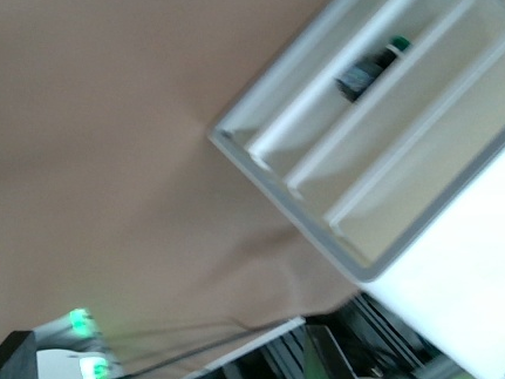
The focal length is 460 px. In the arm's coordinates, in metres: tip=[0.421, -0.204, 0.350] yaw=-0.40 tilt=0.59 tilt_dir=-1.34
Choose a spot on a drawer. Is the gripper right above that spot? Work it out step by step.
Drawer: pixel (298, 115)
Spot straight below the gripper: (57, 56)
Offset right in the image: about 0.226 m
Offset up in the image: about -0.068 m
Image right, in the arm's axes = (cos(yaw), sin(yaw)) = (cos(-0.40), sin(-0.40)) = (0.921, -0.389)
Image up, in the arm's axes = (-sin(yaw), cos(yaw)) = (0.389, 0.921)
Move = offset right * image right + offset up * image up = 0.226 * (0.921, -0.389) + (-0.068) * (0.389, 0.921) = (0.182, -0.151) m
New position = tip + move = (0.421, -0.204) + (0.182, -0.151) = (0.603, -0.355) m
Distance to move = sqrt(0.182^2 + (-0.151)^2) = 0.236 m
Lined up (within 0.02 m)? 0.236 >= 0.02, so no
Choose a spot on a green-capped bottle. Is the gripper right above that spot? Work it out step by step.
Green-capped bottle: pixel (372, 70)
Spot straight below the gripper: (57, 56)
Offset right in the image: about 0.295 m
Offset up in the image: about -0.022 m
Image right, in the arm's axes = (cos(yaw), sin(yaw)) = (cos(-0.40), sin(-0.40)) = (0.921, -0.389)
Image up, in the arm's axes = (-sin(yaw), cos(yaw)) = (0.389, 0.921)
Move = offset right * image right + offset up * image up = 0.295 * (0.921, -0.389) + (-0.022) * (0.389, 0.921) = (0.263, -0.135) m
New position = tip + move = (0.421, -0.204) + (0.263, -0.135) = (0.684, -0.339) m
Distance to move = sqrt(0.263^2 + (-0.135)^2) = 0.296 m
Lined up (within 0.02 m)? 0.296 >= 0.02, so no
